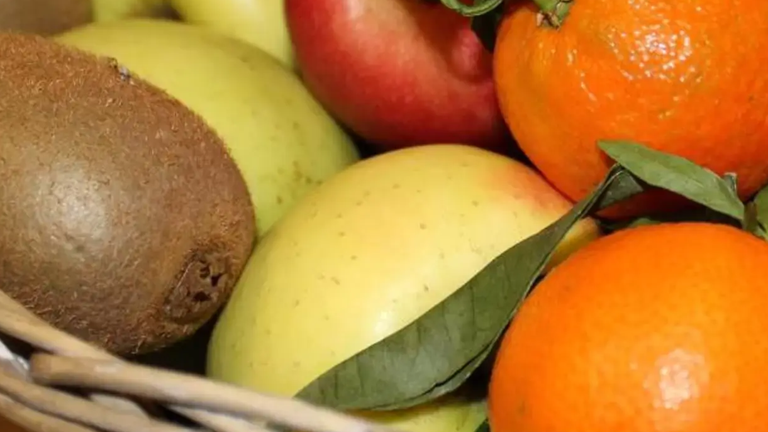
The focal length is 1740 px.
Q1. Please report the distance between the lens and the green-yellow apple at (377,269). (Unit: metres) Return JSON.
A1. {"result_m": 0.323}

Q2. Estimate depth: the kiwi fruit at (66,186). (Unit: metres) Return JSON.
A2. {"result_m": 0.320}

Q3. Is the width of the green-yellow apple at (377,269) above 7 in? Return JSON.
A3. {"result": false}

